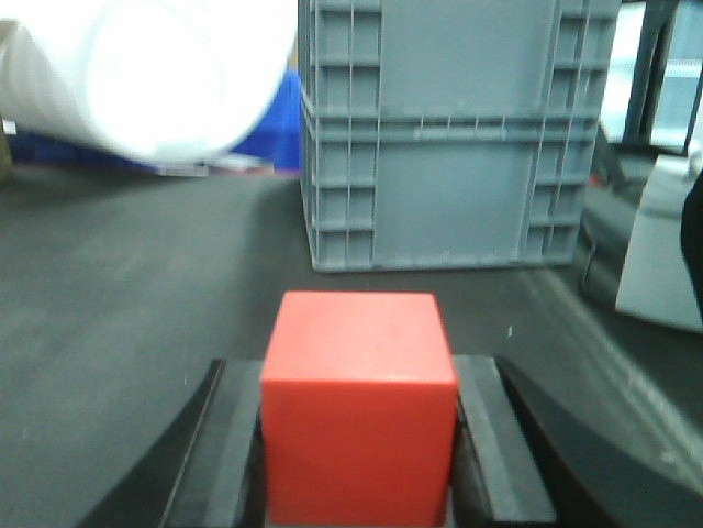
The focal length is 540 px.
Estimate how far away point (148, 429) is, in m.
0.473
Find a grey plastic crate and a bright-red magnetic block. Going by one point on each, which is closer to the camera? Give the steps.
Grey plastic crate: at (444, 133), depth ~ 73.5 cm
Bright-red magnetic block: at (358, 402), depth ~ 9.0 cm
Comparison: 9.0 < 73.5
Closer to the camera: bright-red magnetic block
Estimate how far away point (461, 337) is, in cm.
63.0
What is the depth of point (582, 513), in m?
0.070
